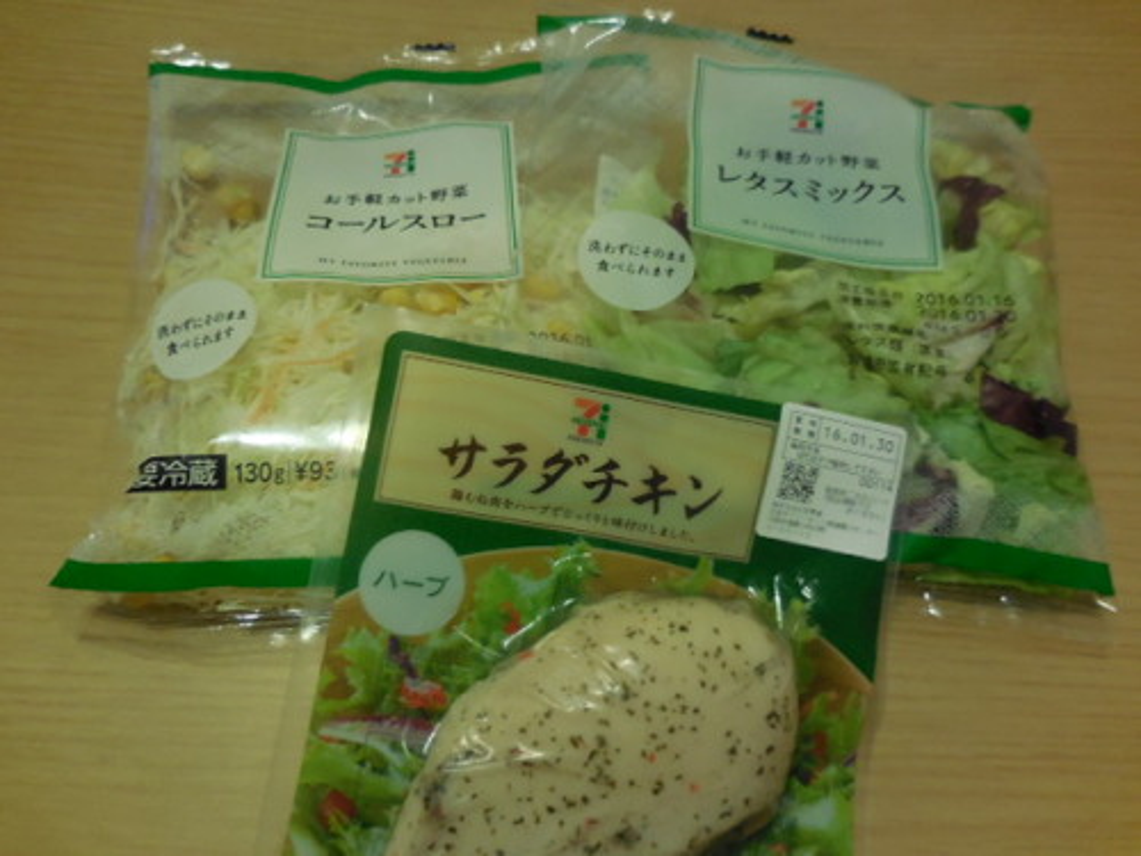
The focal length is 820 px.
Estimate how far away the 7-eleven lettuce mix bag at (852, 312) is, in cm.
25.1
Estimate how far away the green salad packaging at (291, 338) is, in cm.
25.6
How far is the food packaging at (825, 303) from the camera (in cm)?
25.1
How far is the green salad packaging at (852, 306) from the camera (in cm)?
25.1
